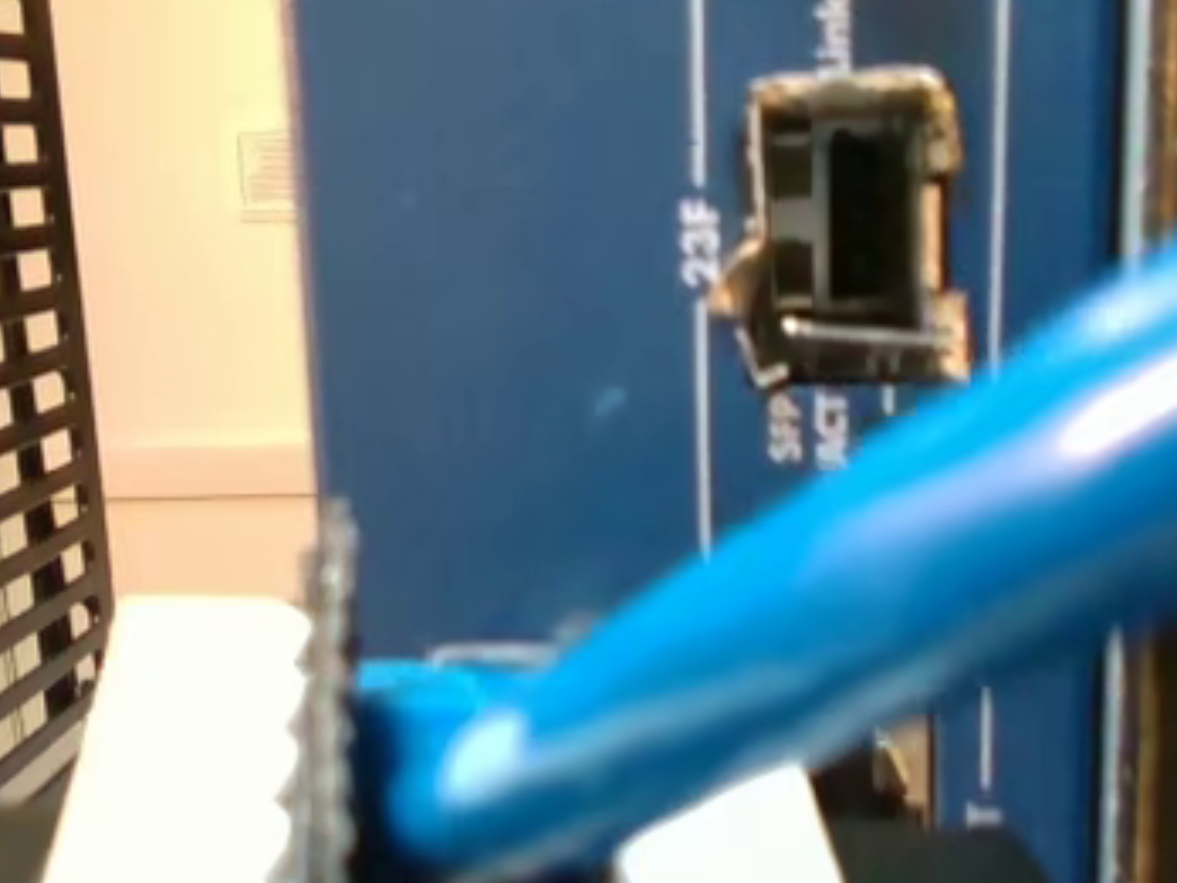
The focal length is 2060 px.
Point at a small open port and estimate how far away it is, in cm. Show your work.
Location: (854, 214)
Endpoints: (831, 74), (842, 385)
Span in pixels = sqrt((842 - 831)**2 + (385 - 74)**2) = 311 px
Physical span ~ 1.6 cm
Distance = focal length * physical span / span in pixels = 2060 * 1.6 / 311 = 10.6 cm
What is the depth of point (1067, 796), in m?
0.12
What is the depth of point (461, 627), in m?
0.12
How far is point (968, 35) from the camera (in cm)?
10.7
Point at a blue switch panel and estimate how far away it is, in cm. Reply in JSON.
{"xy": [519, 265], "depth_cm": 11.3}
